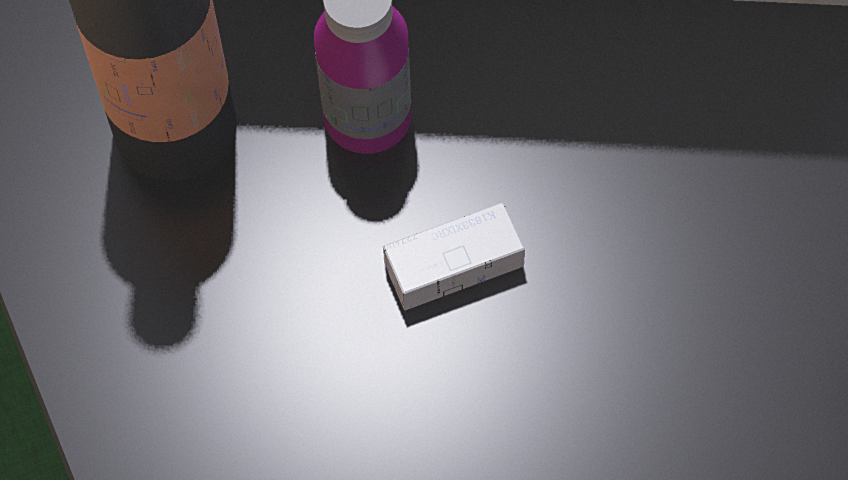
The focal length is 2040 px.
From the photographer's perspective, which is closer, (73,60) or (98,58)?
(98,58)

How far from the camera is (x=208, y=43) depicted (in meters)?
0.900

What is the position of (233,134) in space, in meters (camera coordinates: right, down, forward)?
(-0.092, -0.051, 0.986)

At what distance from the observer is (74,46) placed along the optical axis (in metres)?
1.013

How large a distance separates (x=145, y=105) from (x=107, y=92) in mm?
19

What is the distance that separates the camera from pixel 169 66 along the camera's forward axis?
88.6 centimetres

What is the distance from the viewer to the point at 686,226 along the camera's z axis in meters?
0.965

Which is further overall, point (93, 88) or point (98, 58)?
point (93, 88)

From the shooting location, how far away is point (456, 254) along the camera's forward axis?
0.938 meters

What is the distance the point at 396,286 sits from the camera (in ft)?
3.100

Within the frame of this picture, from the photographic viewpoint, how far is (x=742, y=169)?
3.207 ft

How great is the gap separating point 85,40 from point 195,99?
6.2 cm

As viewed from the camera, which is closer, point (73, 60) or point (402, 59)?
point (402, 59)

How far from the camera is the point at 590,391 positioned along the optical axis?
3.052ft

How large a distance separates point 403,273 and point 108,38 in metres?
0.175

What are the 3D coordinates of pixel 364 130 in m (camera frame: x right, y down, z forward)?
(-0.028, -0.052, 0.963)

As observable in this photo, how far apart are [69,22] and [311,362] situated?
222mm
